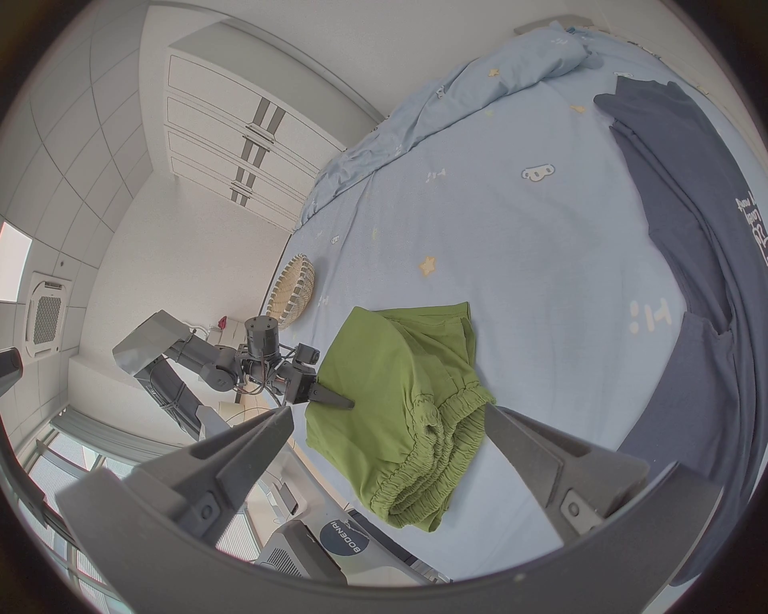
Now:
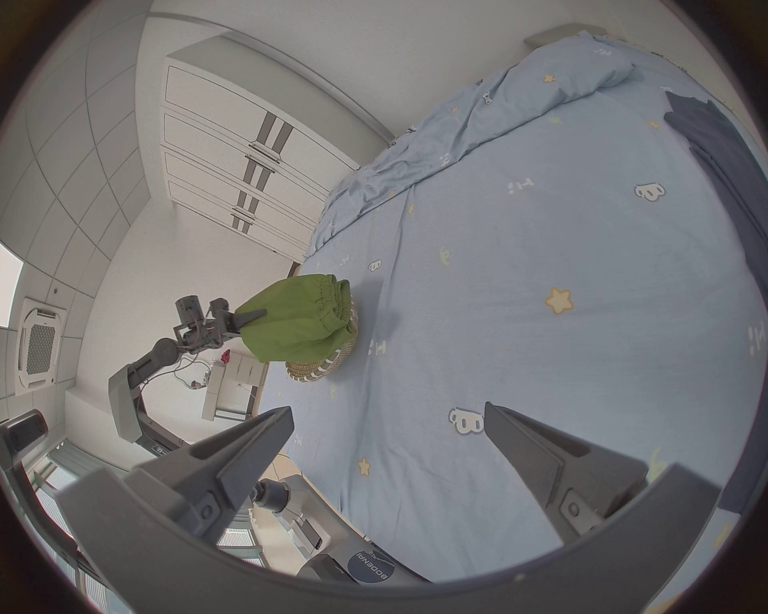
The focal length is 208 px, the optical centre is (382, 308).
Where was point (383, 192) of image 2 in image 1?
[353, 176]
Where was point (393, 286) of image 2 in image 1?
[341, 256]
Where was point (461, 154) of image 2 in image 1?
[410, 145]
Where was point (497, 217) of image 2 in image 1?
[413, 202]
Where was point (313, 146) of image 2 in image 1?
[304, 128]
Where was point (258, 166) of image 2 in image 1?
[255, 145]
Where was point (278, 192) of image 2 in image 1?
[273, 168]
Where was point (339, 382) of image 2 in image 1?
[297, 331]
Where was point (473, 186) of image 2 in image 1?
[408, 175]
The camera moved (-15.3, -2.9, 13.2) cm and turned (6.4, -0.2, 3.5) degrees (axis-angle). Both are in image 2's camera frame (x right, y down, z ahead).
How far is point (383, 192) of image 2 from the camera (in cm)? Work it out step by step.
Match in image 1: (353, 176)
Lens distortion: too large to triangulate
Depth by eye ≈ 70.7 cm
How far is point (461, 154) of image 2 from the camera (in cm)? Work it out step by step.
Match in image 1: (410, 145)
Lens distortion: too large to triangulate
Depth by eye ≈ 46.4 cm
